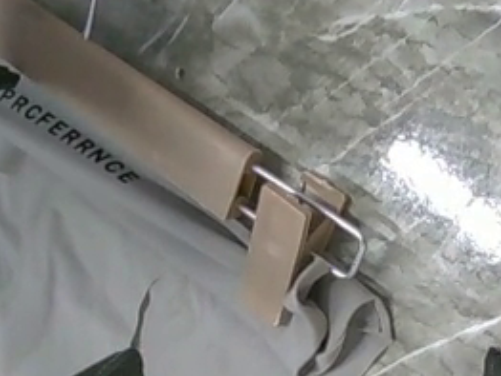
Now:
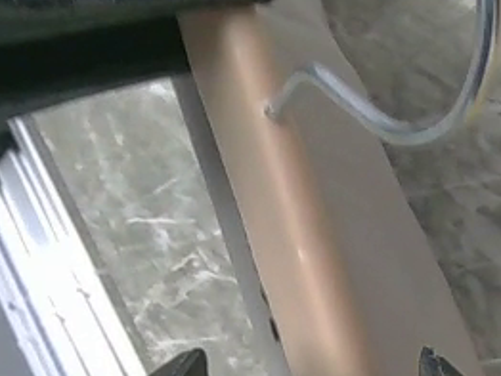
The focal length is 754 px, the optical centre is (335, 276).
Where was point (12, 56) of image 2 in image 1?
out of view
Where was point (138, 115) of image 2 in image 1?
out of view
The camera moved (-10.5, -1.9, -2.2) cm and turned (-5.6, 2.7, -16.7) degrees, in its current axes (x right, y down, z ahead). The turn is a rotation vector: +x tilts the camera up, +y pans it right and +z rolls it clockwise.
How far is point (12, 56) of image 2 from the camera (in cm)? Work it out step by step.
Match in image 1: out of view, so can't triangulate
Estimated depth ≈ 15.8 cm
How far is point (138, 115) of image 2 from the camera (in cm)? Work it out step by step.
Match in image 1: out of view, so can't triangulate
Estimated depth ≈ 41.2 cm
